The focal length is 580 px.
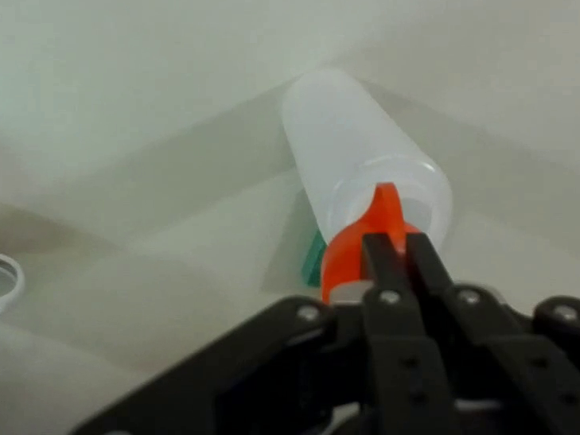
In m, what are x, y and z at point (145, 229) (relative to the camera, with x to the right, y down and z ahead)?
(-0.098, 0.008, 0.394)

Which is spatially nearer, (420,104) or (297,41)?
(297,41)

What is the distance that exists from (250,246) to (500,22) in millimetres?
216

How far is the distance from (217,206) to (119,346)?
13.9 cm

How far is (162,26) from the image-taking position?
33.2 cm

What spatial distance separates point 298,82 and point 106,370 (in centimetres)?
26.6

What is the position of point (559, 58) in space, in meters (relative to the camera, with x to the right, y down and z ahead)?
(0.170, -0.101, 0.369)

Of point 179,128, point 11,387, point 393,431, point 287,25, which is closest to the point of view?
point 393,431

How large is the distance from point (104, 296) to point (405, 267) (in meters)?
0.315

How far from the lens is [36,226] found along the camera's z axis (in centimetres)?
38.3

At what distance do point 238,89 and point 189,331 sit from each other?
190mm

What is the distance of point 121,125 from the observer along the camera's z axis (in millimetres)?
357

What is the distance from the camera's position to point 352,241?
0.636 feet

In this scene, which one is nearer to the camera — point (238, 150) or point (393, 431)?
point (393, 431)

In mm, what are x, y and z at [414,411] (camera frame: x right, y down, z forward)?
(18, 28, 86)

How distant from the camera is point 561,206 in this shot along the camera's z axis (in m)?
0.423

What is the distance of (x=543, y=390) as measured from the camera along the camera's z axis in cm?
9.1

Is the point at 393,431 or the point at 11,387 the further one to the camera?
the point at 11,387

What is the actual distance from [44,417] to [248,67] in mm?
323

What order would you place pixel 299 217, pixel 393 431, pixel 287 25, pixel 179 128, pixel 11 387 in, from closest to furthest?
1. pixel 393 431
2. pixel 287 25
3. pixel 179 128
4. pixel 299 217
5. pixel 11 387

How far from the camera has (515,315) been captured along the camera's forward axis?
0.129m

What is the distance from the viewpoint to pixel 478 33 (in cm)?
35.5

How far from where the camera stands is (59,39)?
32.9 centimetres
